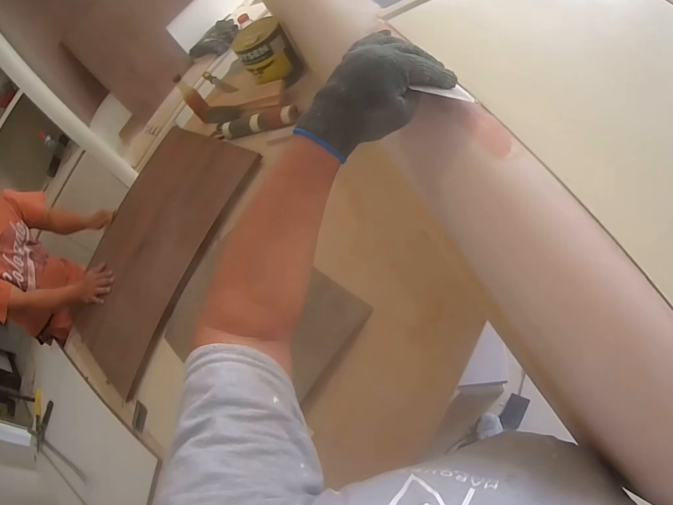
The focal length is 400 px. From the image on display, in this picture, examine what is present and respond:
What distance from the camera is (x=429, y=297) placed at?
2.484 ft

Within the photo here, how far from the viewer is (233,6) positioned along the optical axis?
2.378 meters

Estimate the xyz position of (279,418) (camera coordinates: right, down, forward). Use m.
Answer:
(-0.050, 0.126, 0.292)

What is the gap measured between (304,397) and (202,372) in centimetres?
48.3

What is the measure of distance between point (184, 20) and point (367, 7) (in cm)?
193.2

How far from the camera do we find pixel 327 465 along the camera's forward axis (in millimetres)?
678

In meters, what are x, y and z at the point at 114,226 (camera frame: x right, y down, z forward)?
(-0.765, -0.077, 1.219)

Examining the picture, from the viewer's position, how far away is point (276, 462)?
0.260 m

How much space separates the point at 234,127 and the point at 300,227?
88.6 centimetres

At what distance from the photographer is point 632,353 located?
255 millimetres

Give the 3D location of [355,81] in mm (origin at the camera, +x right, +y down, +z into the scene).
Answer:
(11, -158, 353)

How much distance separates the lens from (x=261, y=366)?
324 millimetres

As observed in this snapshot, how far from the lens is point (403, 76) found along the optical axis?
35.1cm

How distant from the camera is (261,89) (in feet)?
3.745

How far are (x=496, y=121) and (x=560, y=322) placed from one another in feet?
0.715

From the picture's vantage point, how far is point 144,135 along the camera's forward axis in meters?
1.893

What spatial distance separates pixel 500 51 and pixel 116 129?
2.064 meters
